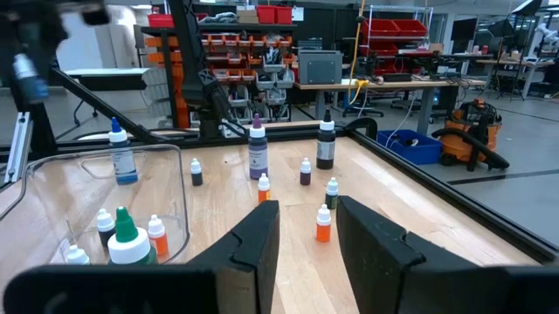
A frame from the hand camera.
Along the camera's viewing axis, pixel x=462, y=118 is 2.36 m out.
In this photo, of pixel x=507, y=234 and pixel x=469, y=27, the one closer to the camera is pixel x=507, y=234.
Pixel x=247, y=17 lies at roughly 1.93 m from the camera.
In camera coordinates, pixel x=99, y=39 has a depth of 3.38 m.
